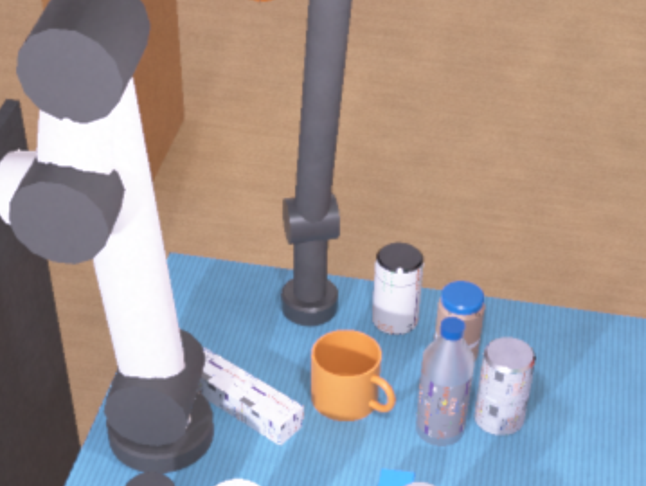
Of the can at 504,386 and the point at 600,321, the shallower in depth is the can at 504,386.
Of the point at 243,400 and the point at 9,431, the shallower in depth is the point at 243,400.
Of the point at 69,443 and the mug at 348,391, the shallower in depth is the mug at 348,391.
